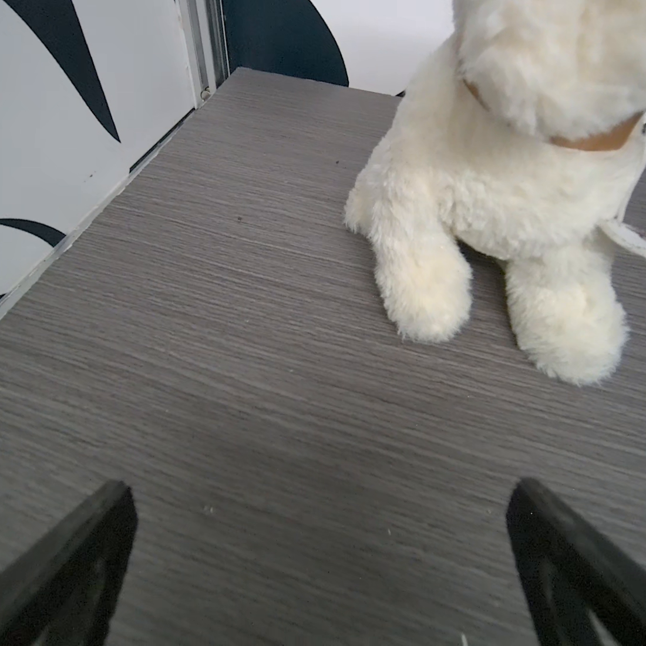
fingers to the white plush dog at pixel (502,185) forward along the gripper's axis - 97 mm
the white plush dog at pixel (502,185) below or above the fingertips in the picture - above
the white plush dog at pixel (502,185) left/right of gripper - right
